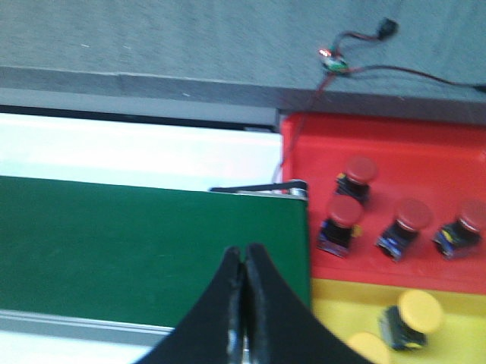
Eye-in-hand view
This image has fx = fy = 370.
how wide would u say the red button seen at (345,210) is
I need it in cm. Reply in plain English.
roughly 3.4 centimetres
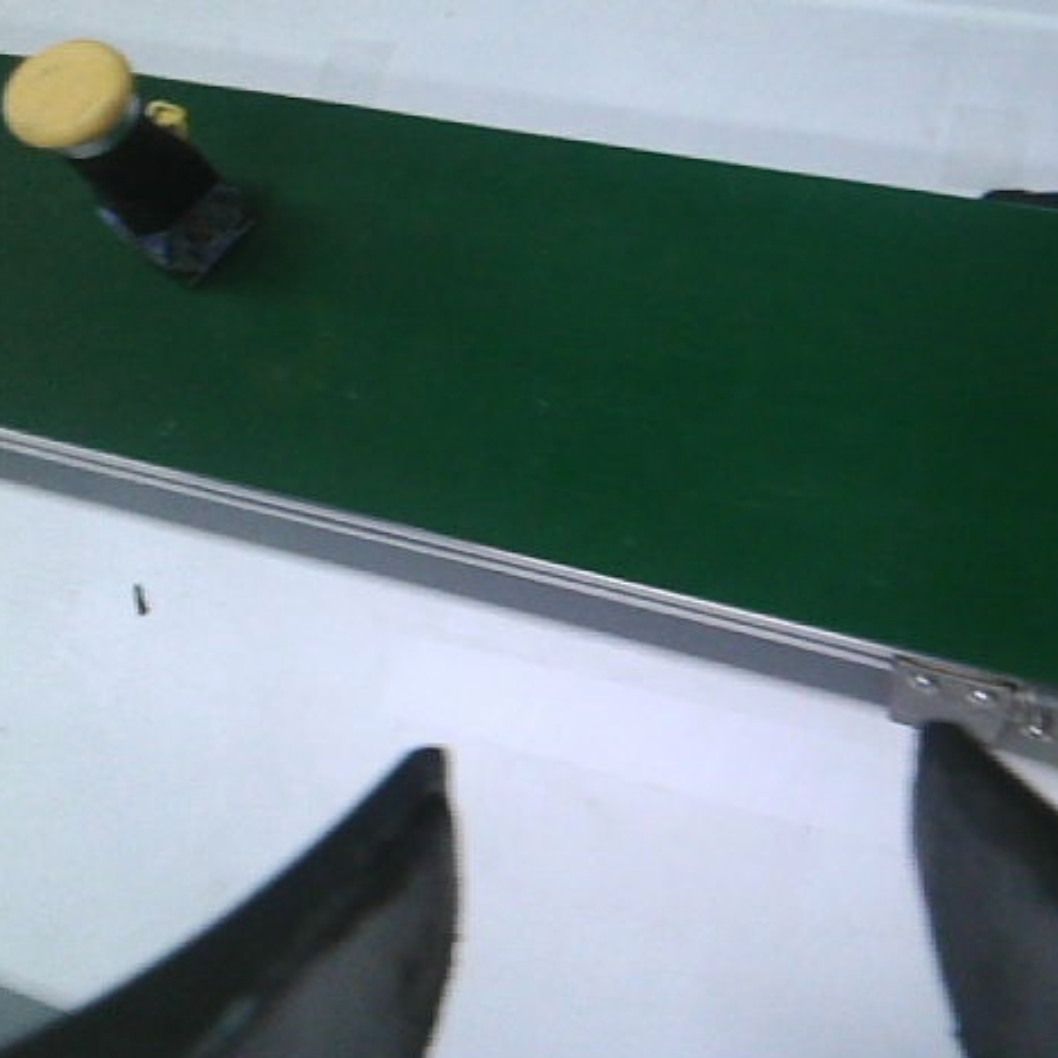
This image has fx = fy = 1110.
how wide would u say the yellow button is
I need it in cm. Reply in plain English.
roughly 3.9 centimetres
